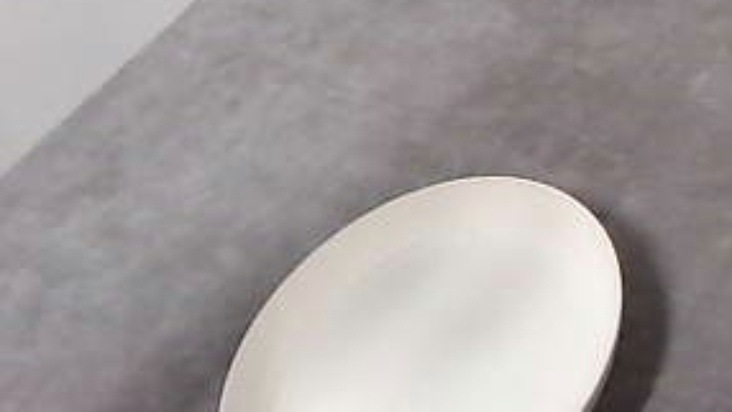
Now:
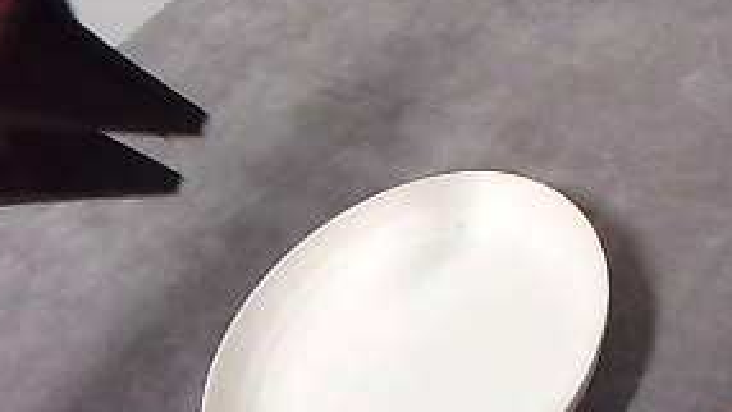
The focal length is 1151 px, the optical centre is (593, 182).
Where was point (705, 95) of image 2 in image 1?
[714, 96]
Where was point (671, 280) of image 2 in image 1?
[685, 280]
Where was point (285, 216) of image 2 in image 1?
[298, 225]
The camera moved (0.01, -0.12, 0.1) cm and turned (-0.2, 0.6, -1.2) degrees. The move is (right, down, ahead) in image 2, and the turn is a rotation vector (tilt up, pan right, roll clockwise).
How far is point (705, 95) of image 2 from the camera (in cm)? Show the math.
In image 1: (714, 96)
Lens distortion: small
Without the rotation = (714, 96) rotated by (0.2, -0.6, 1.2) degrees = (704, 94)
Parallax in x = 704 − 705 = -1 px, too small to triangulate
Depth by eye ≈ 60.5 cm
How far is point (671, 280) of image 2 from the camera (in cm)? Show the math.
In image 1: (685, 280)
Lens distortion: small
Without the rotation = (685, 280) rotated by (0.2, -0.6, 1.2) degrees = (671, 278)
Parallax in y = 278 − 280 = -2 px, too small to triangulate
Depth by eye ≈ 52.7 cm
